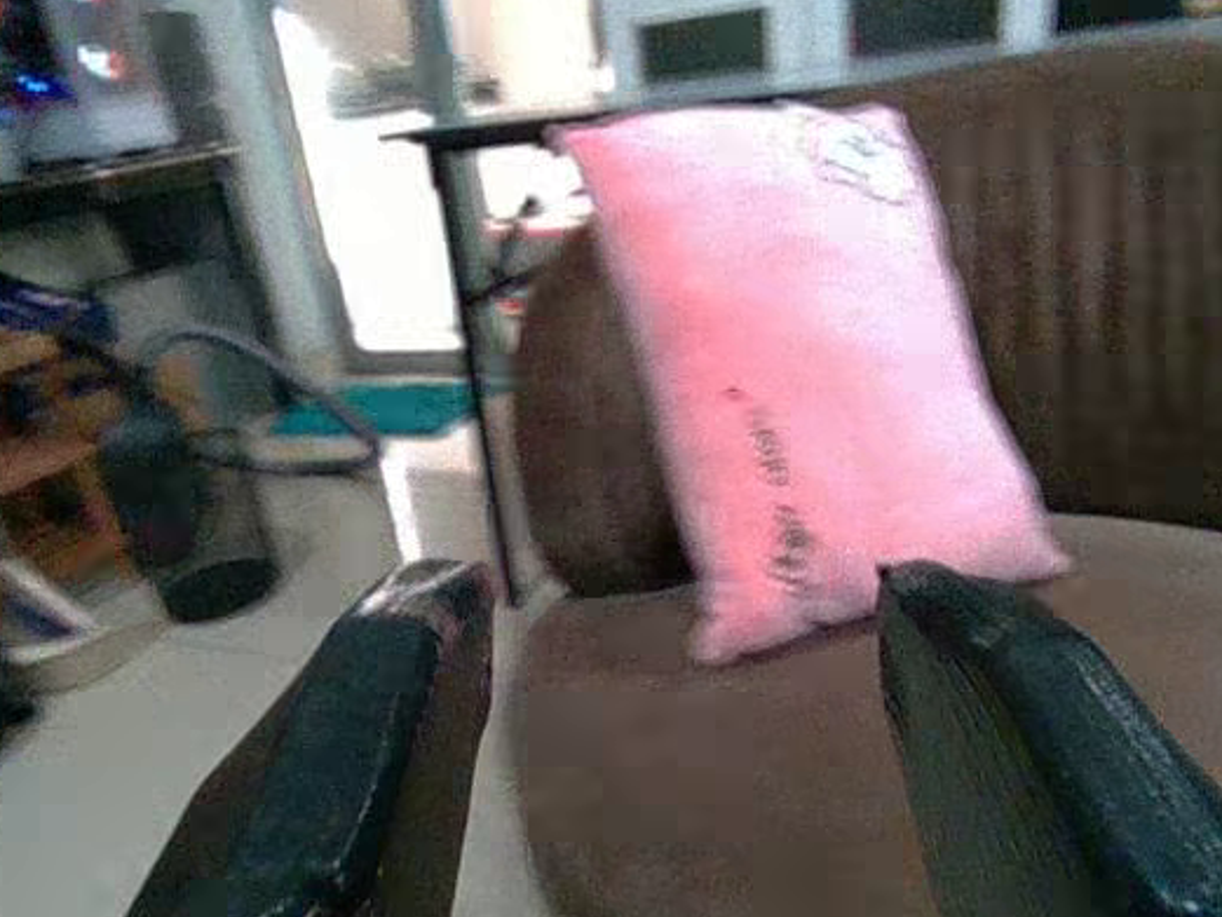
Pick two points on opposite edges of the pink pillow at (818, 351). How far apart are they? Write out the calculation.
Real size ~ 22.2 cm
Edge pixels: (656, 393), (965, 315)
Apparent size = sqrt((965 - 656)**2 + (393 - 315)**2) = 319 px
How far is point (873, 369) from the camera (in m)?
0.610
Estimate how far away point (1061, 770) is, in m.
0.065
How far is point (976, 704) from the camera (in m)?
0.077
